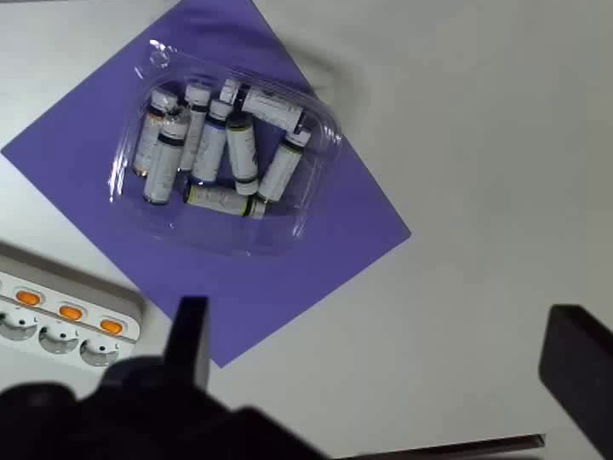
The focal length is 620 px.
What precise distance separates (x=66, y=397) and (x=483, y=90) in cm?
57.7

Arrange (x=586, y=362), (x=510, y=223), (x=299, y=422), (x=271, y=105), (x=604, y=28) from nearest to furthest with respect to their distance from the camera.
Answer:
(x=586, y=362) < (x=271, y=105) < (x=604, y=28) < (x=510, y=223) < (x=299, y=422)

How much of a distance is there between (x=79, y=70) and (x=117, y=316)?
0.776ft

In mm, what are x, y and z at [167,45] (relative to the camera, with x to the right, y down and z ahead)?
(-120, -158, 536)

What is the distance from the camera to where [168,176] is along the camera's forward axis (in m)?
0.546

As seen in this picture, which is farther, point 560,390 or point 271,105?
point 271,105

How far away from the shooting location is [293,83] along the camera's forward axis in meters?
0.572

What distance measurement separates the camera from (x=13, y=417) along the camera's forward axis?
97mm

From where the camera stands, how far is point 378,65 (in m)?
0.584

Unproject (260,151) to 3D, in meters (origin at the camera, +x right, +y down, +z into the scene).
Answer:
(-0.044, -0.073, 0.580)

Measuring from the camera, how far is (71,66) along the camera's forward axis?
1.738ft

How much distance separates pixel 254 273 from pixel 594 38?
15.70 inches

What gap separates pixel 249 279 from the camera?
0.658m

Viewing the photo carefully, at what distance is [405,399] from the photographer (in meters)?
0.784

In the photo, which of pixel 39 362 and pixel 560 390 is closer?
pixel 560 390

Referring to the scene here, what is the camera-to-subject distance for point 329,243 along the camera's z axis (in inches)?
25.90

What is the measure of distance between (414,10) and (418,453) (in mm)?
557

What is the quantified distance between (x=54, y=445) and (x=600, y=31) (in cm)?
64.9

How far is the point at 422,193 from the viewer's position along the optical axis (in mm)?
656

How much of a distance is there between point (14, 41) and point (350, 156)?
0.317 m

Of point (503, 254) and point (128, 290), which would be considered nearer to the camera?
point (128, 290)

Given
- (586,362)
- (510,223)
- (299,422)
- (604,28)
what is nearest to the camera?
(586,362)

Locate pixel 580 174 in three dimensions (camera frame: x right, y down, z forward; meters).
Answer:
(0.287, -0.058, 0.685)
